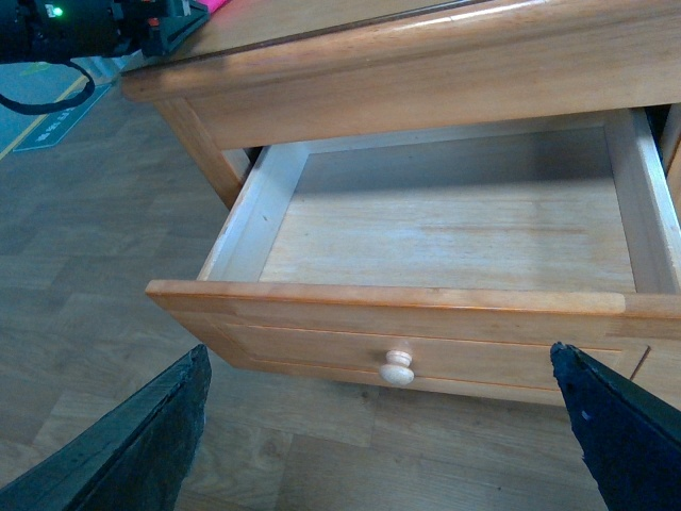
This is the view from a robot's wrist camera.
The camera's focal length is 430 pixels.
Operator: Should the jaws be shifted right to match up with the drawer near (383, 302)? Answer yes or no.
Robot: yes
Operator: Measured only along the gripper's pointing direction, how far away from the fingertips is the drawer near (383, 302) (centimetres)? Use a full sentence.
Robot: The approach-axis offset between the TCP and the drawer near (383, 302) is 13.0 cm.
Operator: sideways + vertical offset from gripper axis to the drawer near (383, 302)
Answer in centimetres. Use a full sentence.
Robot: Aligning the claw with the drawer near (383, 302) in the end effector's frame takes 1.7 cm to the right and 7.8 cm down.
